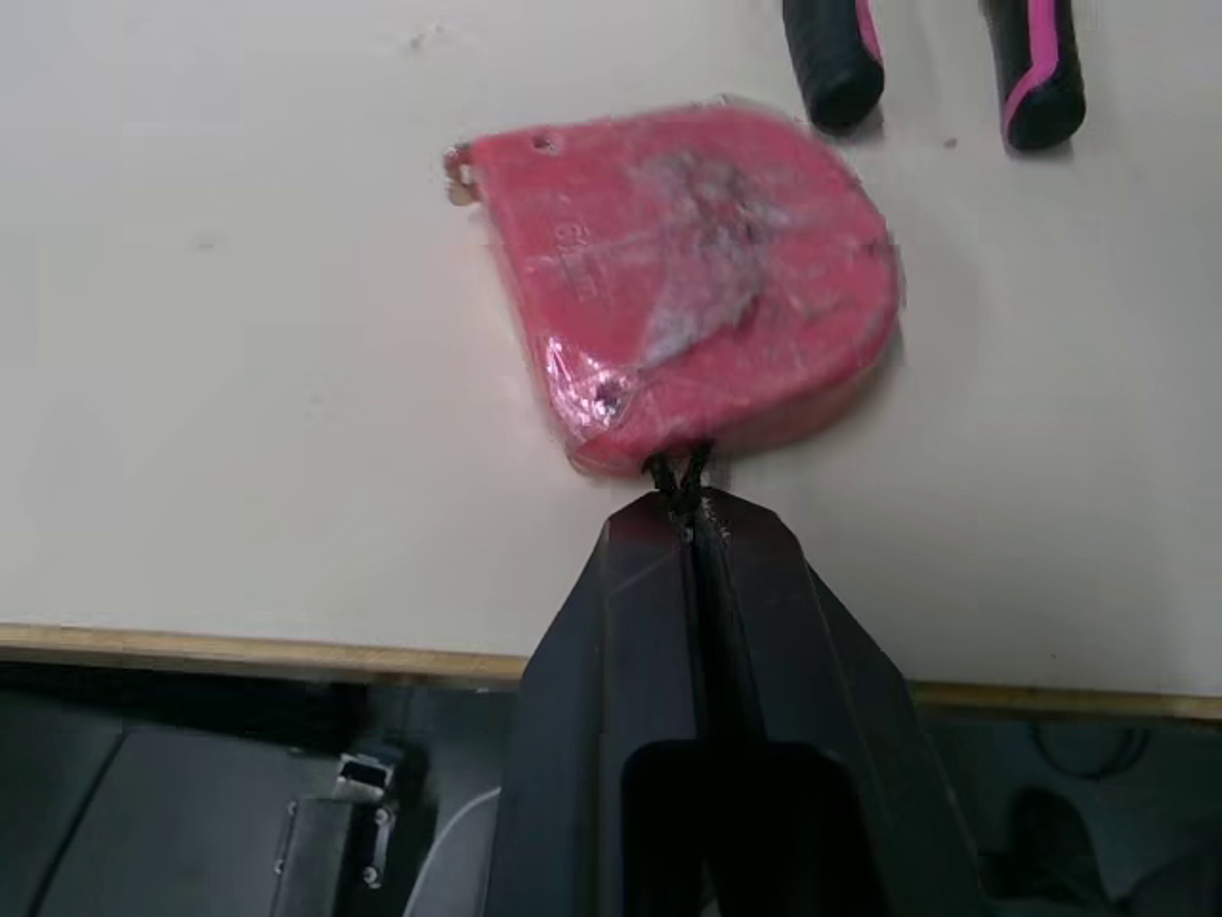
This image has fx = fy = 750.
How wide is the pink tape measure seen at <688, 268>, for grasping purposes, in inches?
I'd say 2.2 in.

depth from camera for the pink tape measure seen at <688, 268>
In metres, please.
The depth is 0.103 m.

